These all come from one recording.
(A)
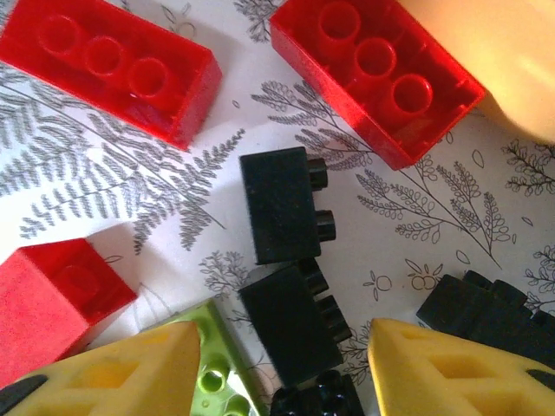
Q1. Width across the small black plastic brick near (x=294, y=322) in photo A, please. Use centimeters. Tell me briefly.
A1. It measures about 2.5 centimetres.

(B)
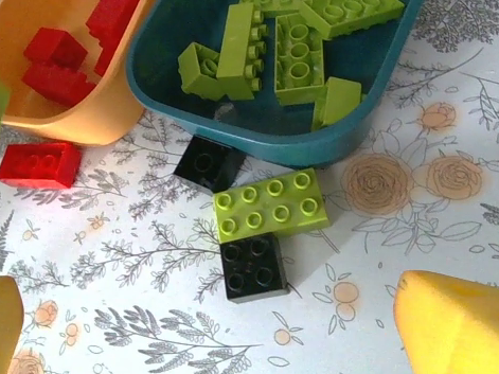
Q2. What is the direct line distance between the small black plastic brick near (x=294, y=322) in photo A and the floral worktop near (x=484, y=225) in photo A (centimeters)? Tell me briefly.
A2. Looks like 8.2 centimetres.

